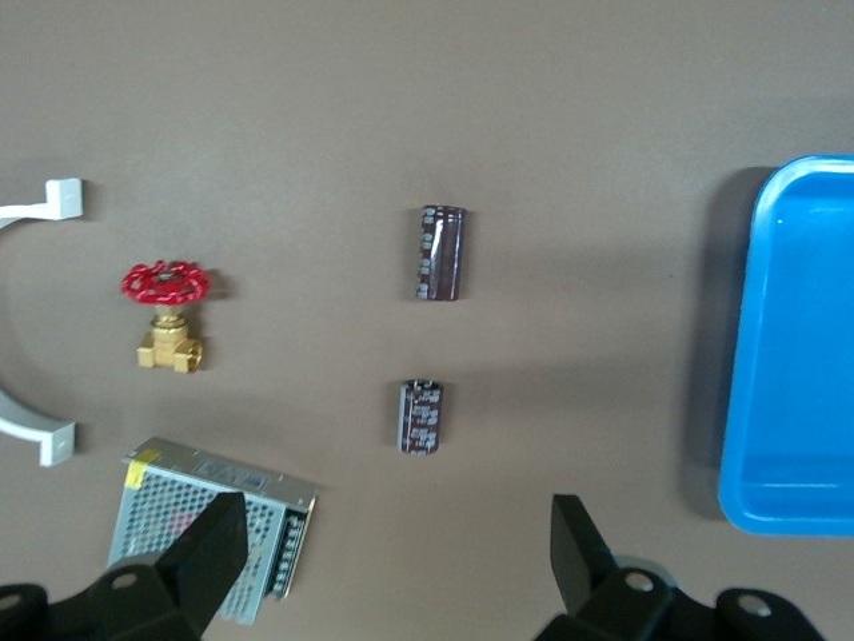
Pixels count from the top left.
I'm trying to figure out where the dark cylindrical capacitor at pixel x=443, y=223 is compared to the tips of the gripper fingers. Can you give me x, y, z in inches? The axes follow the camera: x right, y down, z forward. (0.7, -5.0, 6.6)
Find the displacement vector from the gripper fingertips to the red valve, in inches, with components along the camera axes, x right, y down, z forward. (-6.0, -3.5, 6.5)
